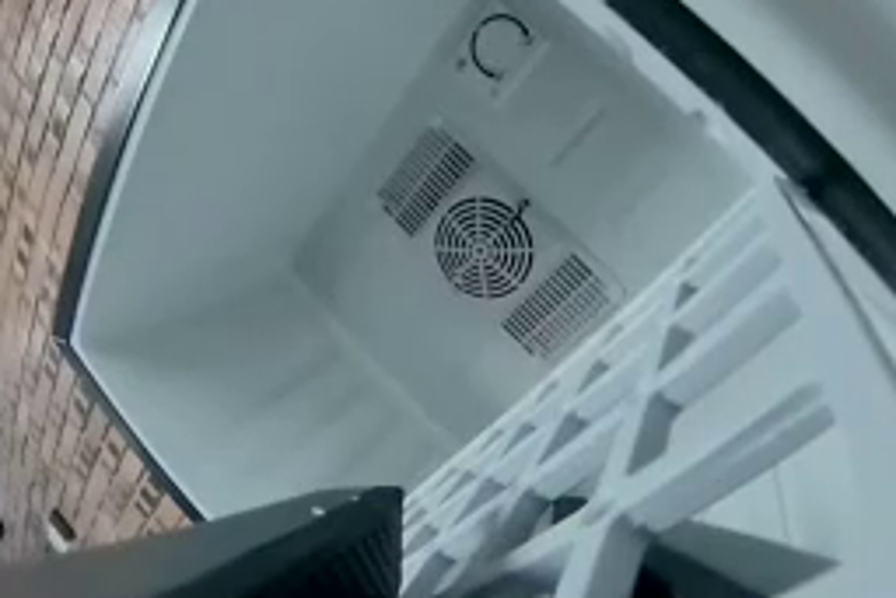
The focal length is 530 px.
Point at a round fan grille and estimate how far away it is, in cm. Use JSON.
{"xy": [484, 243], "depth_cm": 40.3}
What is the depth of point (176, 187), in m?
0.286
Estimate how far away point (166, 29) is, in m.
0.211
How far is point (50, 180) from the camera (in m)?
0.809
